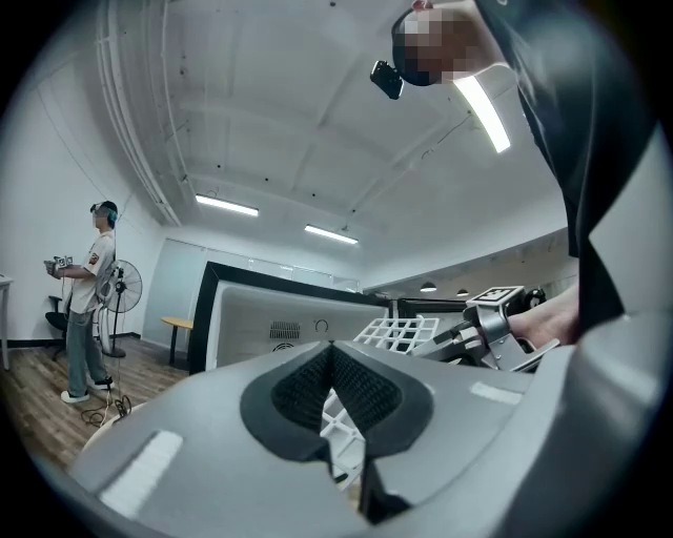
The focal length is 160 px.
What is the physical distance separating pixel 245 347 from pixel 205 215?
195.13 inches

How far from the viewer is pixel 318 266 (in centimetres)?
494.5

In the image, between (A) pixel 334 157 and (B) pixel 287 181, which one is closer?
(A) pixel 334 157

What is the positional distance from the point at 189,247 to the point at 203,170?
190.2 cm

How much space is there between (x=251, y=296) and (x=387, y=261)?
4701 millimetres

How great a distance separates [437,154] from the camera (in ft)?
7.19

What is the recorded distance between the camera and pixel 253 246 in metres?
4.12

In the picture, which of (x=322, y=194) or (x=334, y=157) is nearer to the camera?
(x=334, y=157)

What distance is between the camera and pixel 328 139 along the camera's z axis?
2333mm

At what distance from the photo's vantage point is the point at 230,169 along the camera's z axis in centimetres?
281.5

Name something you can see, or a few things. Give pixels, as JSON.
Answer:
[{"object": "shelf", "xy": [400, 333]}]

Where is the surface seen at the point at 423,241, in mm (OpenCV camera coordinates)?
(2219, -659, 3672)

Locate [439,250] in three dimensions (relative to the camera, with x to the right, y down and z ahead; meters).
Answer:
(2.365, -0.379, 3.229)

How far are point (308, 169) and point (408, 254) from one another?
10.473 ft

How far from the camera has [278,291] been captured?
0.24 meters

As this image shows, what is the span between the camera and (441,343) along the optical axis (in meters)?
0.17

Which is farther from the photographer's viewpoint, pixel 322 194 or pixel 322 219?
pixel 322 219

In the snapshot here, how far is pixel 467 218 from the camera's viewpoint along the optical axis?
2.78 m
